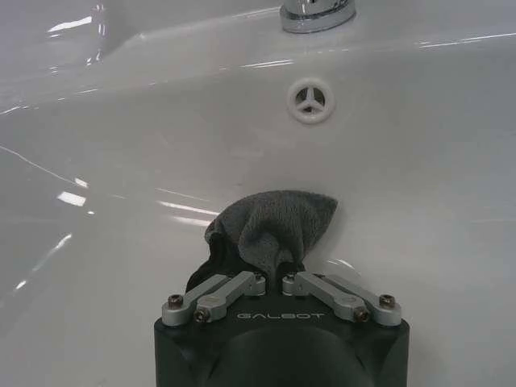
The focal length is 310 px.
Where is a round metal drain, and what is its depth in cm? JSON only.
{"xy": [310, 101], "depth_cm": 18.9}
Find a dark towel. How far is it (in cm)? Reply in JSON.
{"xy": [266, 233], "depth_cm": 17.9}
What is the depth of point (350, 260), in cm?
20.0
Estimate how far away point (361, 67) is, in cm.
17.3
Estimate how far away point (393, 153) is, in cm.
19.0
